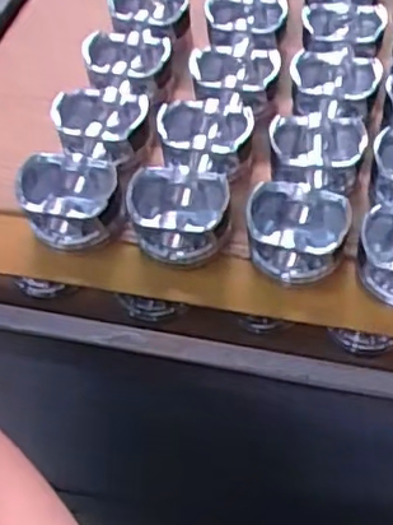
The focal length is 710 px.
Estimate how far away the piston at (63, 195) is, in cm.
59.4
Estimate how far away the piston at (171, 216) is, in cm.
59.0
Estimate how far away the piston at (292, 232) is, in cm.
58.3
